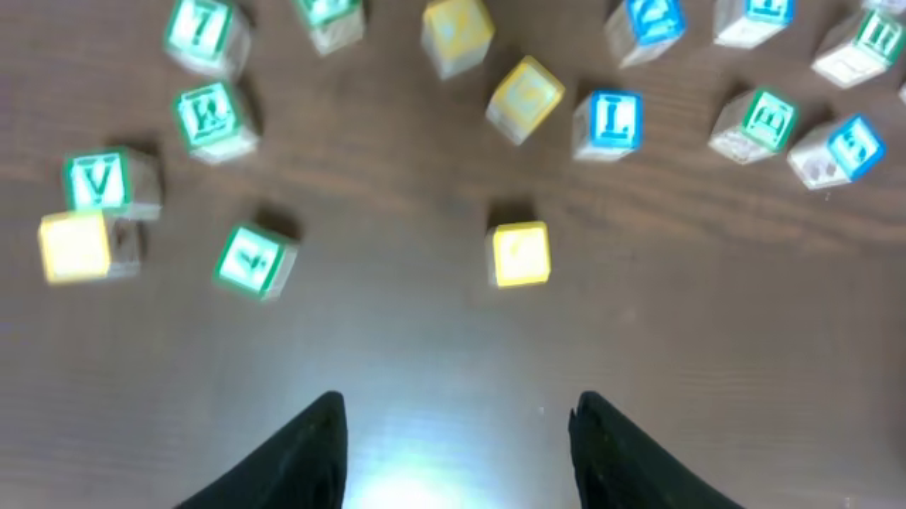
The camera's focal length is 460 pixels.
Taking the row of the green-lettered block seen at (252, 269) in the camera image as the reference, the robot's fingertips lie below it.
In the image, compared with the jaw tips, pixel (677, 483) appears lower.
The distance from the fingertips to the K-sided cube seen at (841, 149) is 0.310 metres.
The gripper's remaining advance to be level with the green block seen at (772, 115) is 0.210 metres.
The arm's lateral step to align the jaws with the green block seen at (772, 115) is 0.188 metres right.
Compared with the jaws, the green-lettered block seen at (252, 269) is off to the left.
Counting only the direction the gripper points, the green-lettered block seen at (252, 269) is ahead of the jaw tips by 0.142 metres.
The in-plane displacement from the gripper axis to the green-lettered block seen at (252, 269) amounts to 0.107 metres left and 0.041 metres down.
